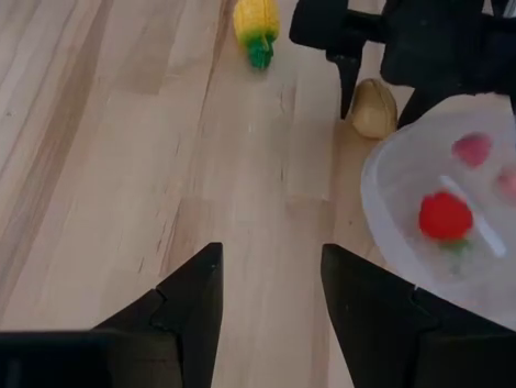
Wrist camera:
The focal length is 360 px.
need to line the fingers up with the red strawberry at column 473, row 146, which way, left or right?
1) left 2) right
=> 2
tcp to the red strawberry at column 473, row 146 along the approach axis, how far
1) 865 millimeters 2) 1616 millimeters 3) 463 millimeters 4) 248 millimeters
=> 4
